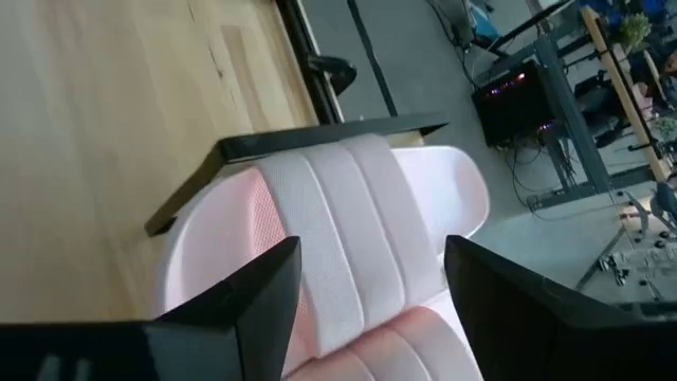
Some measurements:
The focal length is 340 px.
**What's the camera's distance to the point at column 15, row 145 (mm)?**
approximately 247 mm

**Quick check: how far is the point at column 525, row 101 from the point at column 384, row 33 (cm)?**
approximately 123.0 cm

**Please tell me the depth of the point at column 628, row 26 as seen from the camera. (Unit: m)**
approximately 2.377 m

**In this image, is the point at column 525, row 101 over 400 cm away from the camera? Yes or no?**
no

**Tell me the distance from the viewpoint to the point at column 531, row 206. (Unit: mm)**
approximately 2845 mm

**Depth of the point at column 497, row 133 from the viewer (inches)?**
approximately 108.6 in

